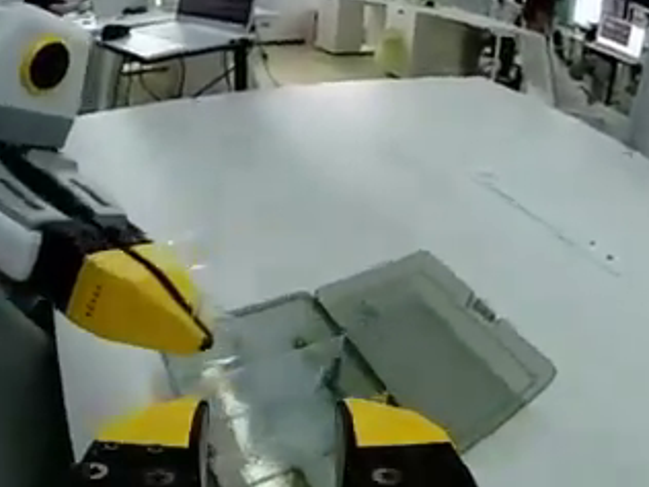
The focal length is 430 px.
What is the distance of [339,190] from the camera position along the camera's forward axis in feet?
1.824

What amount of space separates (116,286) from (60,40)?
0.370 ft

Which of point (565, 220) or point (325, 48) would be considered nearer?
point (565, 220)

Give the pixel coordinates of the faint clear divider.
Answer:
(253,370)

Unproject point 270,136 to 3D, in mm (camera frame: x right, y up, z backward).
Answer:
(-86, 172, -680)

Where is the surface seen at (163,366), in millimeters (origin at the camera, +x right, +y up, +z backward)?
(-119, -95, -303)

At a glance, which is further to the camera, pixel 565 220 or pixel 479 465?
pixel 565 220

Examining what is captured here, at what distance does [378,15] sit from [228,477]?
4960mm

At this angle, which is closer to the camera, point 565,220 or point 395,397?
point 395,397

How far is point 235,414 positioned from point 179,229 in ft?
0.776

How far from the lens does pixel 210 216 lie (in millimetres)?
475

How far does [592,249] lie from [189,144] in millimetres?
600

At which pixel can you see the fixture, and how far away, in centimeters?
[428,335], 31.5 centimeters

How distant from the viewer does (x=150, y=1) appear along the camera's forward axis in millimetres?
2298

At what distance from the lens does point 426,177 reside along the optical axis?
60.9cm

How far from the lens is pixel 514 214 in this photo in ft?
1.807

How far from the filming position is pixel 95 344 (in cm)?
30.7

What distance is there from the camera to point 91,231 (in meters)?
0.143

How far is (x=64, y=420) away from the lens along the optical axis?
0.272 metres
